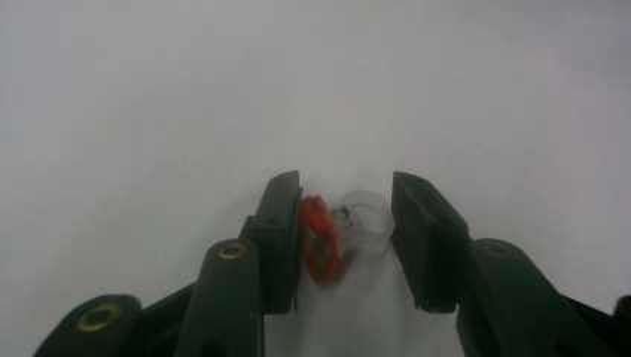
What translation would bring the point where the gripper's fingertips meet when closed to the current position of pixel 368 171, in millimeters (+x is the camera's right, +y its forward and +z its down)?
(11, 11, -10)

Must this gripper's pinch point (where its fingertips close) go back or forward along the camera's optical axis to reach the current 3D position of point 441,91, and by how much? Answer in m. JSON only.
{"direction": "forward", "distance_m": 0.030}

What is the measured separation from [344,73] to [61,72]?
119mm

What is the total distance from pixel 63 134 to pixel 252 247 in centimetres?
10.3

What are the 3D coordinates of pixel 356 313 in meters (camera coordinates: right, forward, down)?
(0.013, 0.103, 0.043)

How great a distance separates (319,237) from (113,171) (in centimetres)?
8.6

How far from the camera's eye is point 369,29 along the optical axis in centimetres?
15.6

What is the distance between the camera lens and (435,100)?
0.14 m

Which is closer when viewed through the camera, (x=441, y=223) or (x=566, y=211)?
(x=441, y=223)

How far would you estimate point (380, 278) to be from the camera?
0.11 metres

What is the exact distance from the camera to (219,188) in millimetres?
117

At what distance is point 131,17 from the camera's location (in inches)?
5.88

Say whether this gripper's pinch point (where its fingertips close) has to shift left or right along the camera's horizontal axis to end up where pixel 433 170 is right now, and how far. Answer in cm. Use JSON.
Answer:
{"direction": "right", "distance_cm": 3.7}

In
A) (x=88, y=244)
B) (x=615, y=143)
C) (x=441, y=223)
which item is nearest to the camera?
(x=441, y=223)

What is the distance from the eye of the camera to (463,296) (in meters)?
0.07

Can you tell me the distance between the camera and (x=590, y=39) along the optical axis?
0.540 ft

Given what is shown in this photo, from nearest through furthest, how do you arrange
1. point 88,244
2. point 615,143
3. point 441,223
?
point 441,223
point 88,244
point 615,143

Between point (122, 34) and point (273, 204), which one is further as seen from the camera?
point (122, 34)

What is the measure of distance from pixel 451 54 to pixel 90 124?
0.16 m

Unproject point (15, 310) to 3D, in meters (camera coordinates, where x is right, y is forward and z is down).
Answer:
(-0.090, 0.097, 0.040)

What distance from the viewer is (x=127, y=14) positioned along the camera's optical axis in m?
0.15

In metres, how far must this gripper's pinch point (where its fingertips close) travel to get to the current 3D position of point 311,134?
0.03

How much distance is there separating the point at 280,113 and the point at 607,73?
15.9 centimetres

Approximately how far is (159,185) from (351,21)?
116 millimetres

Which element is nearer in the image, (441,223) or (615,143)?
(441,223)

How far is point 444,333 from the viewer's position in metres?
0.10

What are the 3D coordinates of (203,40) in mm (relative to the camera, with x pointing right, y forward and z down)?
(-51, 146, -63)
